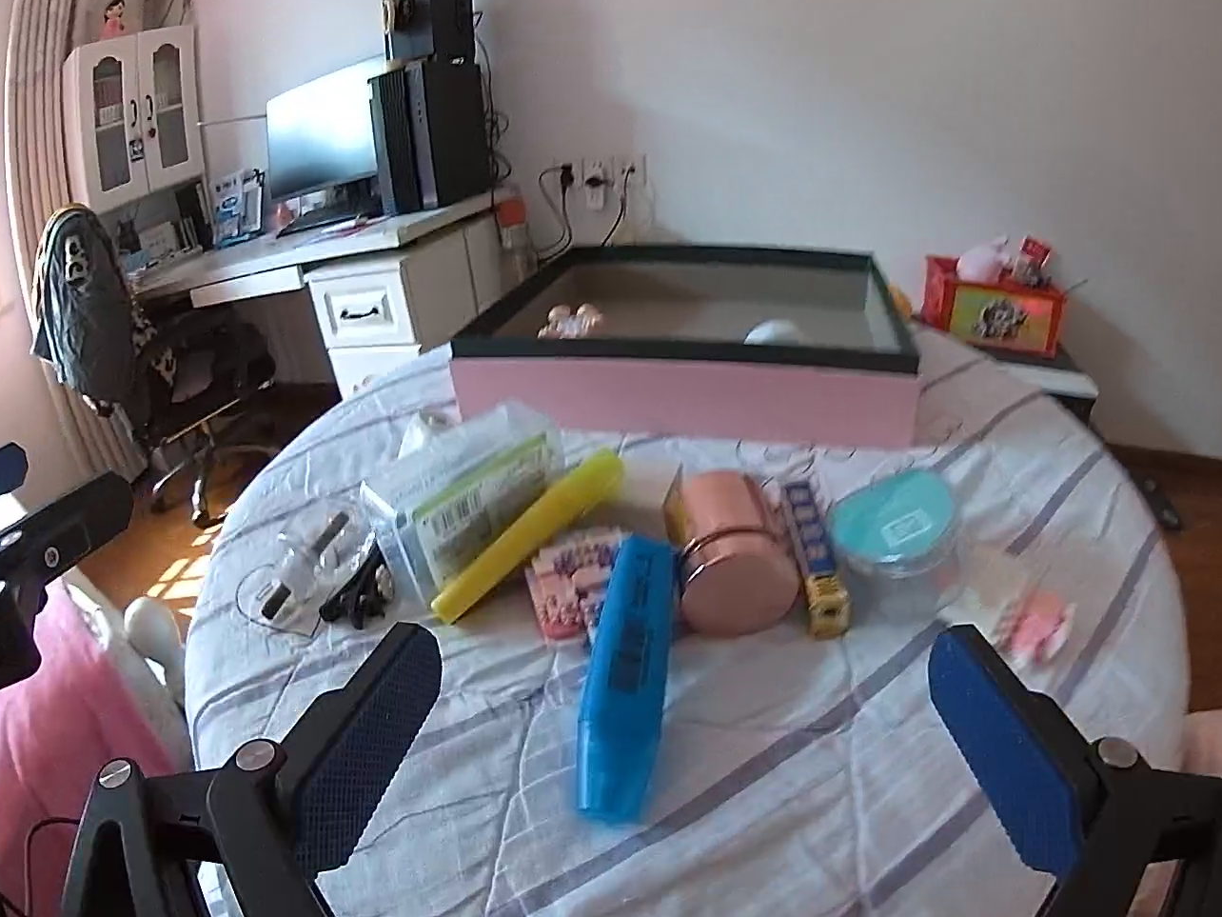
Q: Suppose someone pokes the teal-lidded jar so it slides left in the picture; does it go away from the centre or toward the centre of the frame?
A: toward the centre
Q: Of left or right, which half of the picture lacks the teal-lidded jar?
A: left
